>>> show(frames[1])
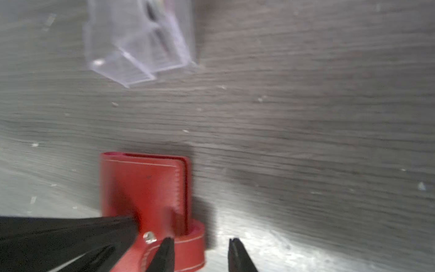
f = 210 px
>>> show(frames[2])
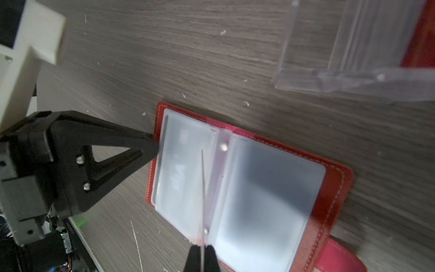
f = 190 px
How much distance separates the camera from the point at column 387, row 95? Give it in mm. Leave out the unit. 99
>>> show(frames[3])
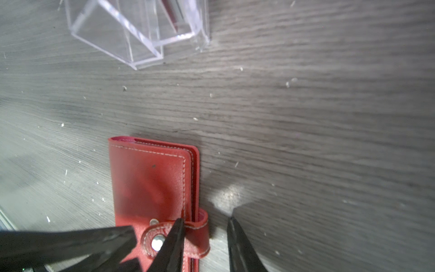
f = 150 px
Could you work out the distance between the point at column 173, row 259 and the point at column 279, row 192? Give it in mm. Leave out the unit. 59
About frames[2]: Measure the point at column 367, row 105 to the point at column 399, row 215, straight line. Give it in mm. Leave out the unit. 52
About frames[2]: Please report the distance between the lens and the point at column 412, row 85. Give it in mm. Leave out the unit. 94
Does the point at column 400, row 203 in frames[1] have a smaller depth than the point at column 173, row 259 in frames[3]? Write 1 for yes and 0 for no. 0
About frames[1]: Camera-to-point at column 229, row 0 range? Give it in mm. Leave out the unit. 125
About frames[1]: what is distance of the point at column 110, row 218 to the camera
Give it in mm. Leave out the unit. 127
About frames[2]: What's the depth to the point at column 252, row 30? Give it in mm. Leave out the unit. 132
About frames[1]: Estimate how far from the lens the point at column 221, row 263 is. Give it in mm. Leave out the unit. 140
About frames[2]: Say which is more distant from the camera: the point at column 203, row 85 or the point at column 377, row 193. point at column 203, row 85
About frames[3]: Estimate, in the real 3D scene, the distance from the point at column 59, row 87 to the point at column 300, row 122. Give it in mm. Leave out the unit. 229
